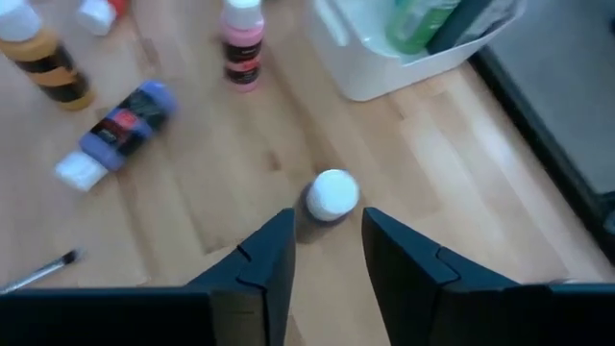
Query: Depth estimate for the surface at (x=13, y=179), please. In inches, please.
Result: around 9.4 inches
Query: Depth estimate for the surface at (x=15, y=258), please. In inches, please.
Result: around 8.7 inches
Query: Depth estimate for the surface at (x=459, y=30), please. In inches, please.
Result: around 12.7 inches
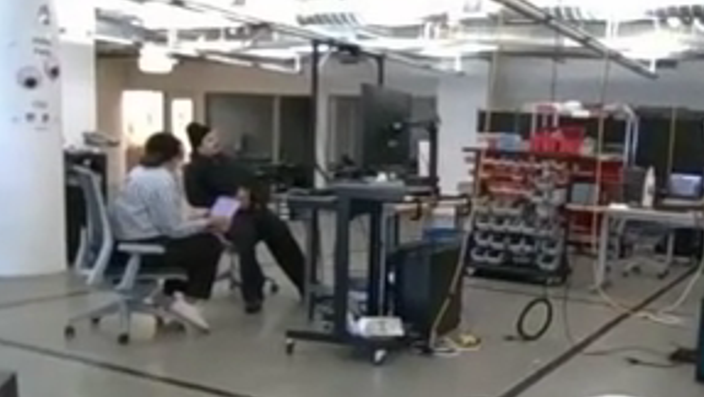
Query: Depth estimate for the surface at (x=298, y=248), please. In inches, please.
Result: around 197.0 inches
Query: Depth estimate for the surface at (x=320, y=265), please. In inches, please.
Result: around 186.3 inches
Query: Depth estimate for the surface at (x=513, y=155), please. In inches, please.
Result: around 240.5 inches
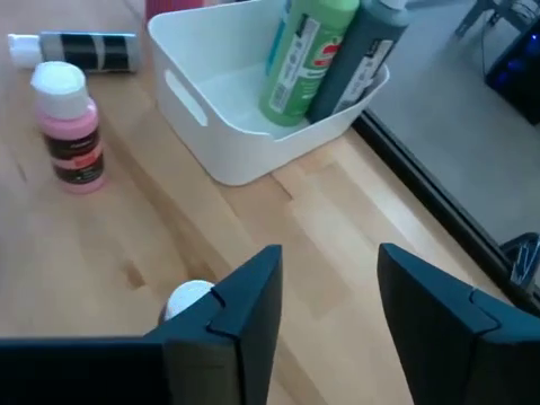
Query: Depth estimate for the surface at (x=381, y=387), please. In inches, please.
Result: around 10.6 inches
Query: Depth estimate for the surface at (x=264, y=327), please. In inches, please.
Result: around 3.0 inches
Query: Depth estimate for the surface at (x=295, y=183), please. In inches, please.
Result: around 13.9 inches
